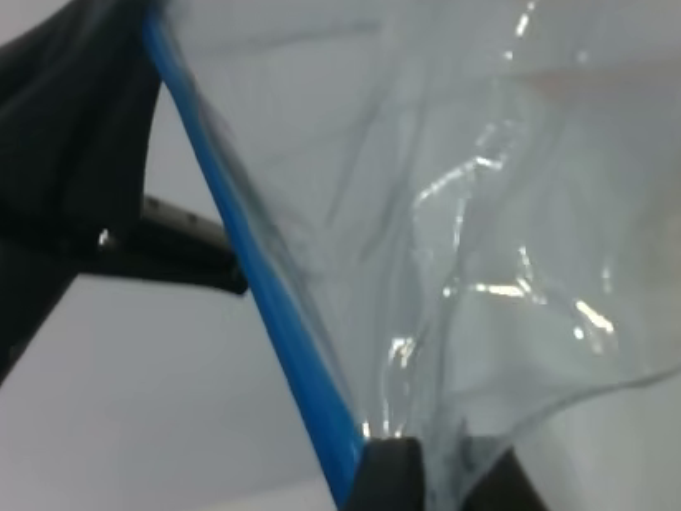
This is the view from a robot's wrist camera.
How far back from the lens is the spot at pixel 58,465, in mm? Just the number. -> 758
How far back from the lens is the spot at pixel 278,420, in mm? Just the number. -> 773
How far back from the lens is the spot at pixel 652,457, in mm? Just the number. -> 448
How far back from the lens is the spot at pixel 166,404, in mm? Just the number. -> 754
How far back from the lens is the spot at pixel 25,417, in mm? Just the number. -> 742
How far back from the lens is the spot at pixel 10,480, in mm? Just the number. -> 755
